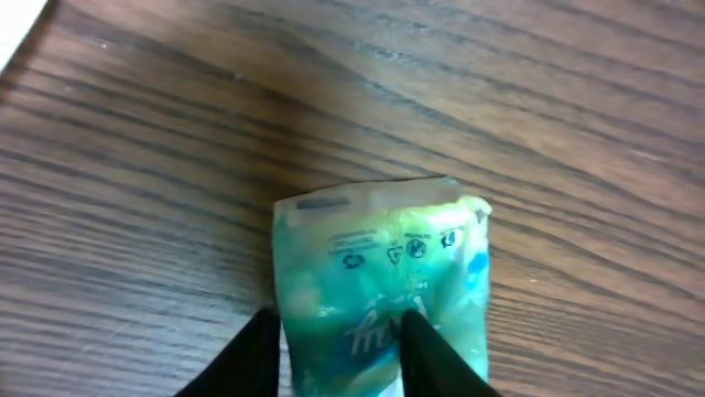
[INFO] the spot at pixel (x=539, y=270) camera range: 115mm.
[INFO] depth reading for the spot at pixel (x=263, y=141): 93mm.
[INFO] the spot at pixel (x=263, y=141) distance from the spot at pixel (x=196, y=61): 25mm.
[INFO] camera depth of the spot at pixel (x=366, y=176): 99mm.
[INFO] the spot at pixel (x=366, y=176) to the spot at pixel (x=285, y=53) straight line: 38mm.
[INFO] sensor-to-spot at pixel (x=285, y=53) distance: 89mm.
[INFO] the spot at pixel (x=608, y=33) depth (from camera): 99mm.
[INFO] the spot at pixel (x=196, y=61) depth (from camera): 86mm.
